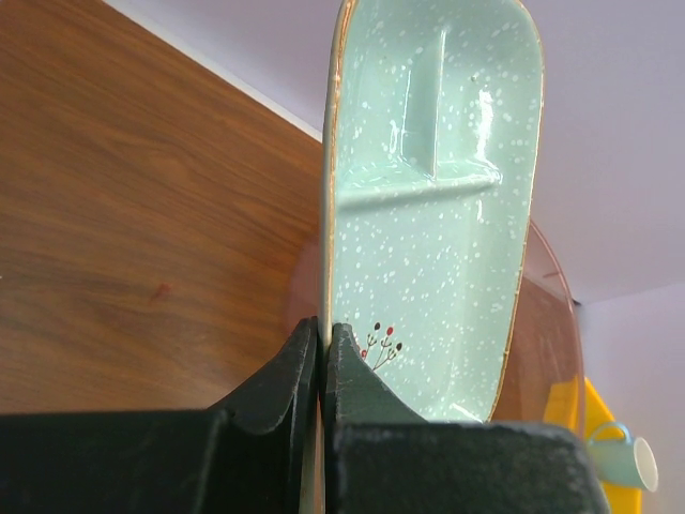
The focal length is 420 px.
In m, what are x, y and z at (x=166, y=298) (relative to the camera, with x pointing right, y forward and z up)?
(-0.180, 0.409, -0.037)

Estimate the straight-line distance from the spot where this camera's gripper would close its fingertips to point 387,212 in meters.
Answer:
0.051

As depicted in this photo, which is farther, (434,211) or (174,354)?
(174,354)

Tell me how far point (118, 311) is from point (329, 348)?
13.27 inches

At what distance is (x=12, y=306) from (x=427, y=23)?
0.371 metres

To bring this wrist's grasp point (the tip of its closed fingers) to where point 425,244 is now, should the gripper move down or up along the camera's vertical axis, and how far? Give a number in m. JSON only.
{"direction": "up", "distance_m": 0.031}

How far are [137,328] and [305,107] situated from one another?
383mm

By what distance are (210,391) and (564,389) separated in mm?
645

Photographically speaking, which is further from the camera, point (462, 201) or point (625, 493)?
point (625, 493)

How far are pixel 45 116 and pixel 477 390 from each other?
1.459 feet

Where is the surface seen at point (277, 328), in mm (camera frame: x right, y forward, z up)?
(-81, 475, -77)

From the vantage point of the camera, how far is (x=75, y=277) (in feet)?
1.199

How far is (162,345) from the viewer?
1.290ft

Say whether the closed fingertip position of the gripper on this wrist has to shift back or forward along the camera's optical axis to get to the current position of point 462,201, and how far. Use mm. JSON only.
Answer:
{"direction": "forward", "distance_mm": 46}

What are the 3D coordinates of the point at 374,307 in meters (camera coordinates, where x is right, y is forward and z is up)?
(0.010, 0.169, -0.019)

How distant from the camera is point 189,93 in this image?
1.627 ft

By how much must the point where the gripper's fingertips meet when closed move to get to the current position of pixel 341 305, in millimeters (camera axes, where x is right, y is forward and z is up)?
(5, 7, 8)

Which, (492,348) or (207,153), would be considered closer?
(492,348)

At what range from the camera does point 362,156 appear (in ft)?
0.522

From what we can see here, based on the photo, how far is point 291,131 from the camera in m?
0.581

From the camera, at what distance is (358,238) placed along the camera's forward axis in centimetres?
15.5

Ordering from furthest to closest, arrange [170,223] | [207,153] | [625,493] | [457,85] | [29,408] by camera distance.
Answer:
[625,493], [207,153], [170,223], [29,408], [457,85]

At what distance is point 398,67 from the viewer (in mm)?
162

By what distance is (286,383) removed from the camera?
3.45 inches

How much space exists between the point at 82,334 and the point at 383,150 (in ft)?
1.074

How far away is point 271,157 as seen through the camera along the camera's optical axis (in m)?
0.545

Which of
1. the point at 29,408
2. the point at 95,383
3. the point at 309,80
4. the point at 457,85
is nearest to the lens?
the point at 457,85
